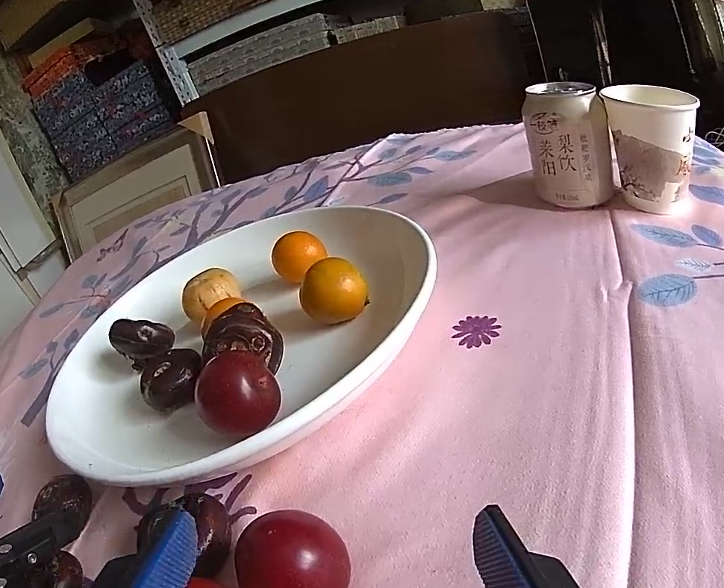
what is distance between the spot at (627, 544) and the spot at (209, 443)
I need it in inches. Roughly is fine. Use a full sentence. Going straight from the spot at (627, 544) to the spot at (209, 443) covers 7 inches.
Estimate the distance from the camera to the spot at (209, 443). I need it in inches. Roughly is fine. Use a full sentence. Along the camera's viewing axis, the spot at (209, 443) is 8 inches out.
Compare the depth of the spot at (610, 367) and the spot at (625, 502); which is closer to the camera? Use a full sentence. Looking at the spot at (610, 367) and the spot at (625, 502), what sits nearer the lens is the spot at (625, 502).
